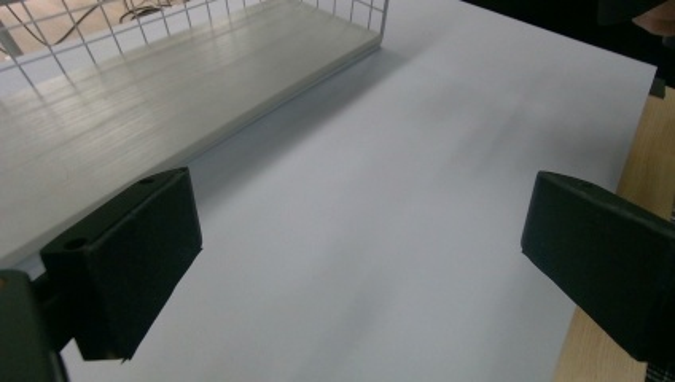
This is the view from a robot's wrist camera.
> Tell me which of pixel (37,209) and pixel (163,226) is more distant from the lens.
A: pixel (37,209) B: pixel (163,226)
A
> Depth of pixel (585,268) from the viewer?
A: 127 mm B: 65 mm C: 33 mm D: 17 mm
B
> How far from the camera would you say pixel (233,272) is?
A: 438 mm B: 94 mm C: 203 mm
C
